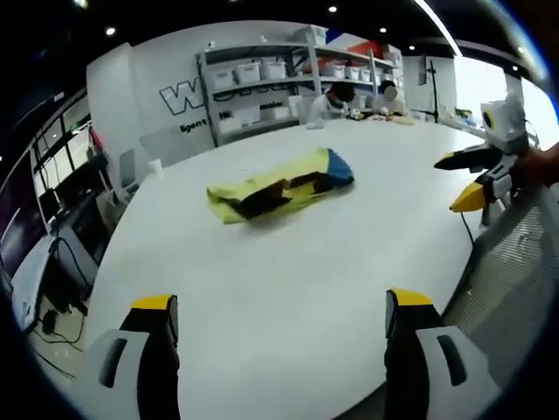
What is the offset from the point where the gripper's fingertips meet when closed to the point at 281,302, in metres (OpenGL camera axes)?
(0.001, -0.054, -0.068)

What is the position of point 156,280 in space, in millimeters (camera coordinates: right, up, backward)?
(-204, -115, -233)

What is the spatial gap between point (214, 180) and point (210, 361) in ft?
1.650

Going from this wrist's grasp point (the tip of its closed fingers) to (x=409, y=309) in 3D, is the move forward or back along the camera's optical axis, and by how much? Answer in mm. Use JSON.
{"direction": "back", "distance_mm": 56}

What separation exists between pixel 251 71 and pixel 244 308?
7.712 feet

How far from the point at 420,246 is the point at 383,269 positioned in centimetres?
7.7

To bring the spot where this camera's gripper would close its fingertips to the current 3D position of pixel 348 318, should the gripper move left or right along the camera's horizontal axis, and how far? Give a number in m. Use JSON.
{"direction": "right", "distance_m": 0.071}

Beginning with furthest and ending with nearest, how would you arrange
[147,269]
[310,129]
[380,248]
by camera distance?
[310,129], [147,269], [380,248]

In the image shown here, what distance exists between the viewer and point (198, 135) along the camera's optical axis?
229.5cm

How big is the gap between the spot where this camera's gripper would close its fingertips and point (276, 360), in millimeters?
94

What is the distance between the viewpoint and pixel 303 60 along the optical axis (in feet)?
8.162

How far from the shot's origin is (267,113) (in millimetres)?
2396

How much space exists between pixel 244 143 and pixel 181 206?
0.653 m

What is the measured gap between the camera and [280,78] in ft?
6.487

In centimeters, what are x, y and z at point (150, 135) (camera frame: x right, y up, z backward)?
(-89.5, 50.1, -94.5)

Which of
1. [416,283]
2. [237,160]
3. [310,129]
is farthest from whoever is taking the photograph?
[310,129]

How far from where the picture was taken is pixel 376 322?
5.80 inches

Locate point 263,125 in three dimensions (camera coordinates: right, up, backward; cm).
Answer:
(-25.4, 107.0, -220.0)

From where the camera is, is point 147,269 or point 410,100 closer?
point 147,269

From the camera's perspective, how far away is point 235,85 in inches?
68.35

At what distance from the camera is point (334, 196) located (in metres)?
0.361

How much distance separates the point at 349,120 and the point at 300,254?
52.83 inches

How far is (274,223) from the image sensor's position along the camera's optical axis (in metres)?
0.319

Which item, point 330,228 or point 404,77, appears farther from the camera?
point 404,77

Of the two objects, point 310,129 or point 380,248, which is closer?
point 380,248

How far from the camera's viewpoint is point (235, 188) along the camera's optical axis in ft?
1.328

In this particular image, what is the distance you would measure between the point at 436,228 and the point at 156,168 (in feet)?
3.492
